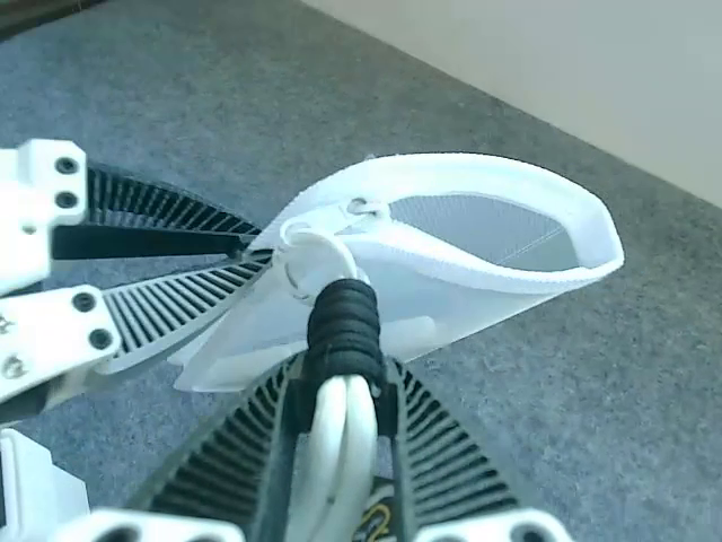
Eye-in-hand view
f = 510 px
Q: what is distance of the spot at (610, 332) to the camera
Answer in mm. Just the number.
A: 377
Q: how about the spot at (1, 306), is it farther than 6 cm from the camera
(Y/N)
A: Y
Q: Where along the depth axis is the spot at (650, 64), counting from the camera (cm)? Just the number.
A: 42.6
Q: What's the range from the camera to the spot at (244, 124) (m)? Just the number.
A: 0.495
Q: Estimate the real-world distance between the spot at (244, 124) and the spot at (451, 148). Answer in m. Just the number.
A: 0.202
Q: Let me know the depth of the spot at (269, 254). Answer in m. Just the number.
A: 0.175
